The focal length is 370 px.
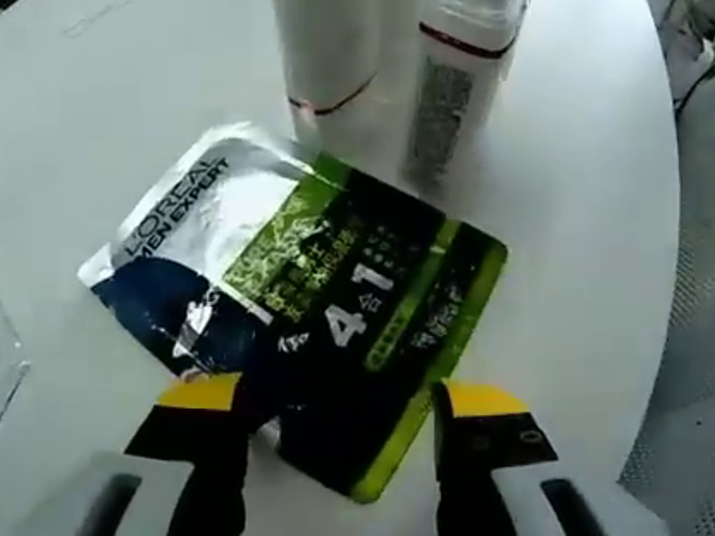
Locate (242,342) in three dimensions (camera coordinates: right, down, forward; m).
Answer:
(-0.043, 0.029, 0.131)

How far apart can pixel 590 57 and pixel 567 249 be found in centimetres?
20.7

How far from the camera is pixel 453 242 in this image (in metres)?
0.150

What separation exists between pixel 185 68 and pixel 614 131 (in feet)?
0.976

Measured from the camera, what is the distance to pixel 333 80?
127 millimetres

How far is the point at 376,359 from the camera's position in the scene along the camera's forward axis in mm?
132

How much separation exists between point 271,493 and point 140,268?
106 mm

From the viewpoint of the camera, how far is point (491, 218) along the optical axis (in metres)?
0.158

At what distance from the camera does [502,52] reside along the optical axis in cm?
8.6

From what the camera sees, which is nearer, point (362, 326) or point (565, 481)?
point (565, 481)

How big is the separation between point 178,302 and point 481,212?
5.38 inches

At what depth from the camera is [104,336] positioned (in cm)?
13.0

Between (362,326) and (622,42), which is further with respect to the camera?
(622,42)

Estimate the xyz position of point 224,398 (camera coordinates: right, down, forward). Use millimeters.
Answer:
(-37, 38, 94)

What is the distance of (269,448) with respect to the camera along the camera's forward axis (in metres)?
0.118

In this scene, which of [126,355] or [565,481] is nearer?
[565,481]

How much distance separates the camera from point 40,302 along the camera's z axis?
5.22 inches

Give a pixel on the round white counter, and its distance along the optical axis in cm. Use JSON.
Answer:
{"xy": [97, 99], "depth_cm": 19.0}
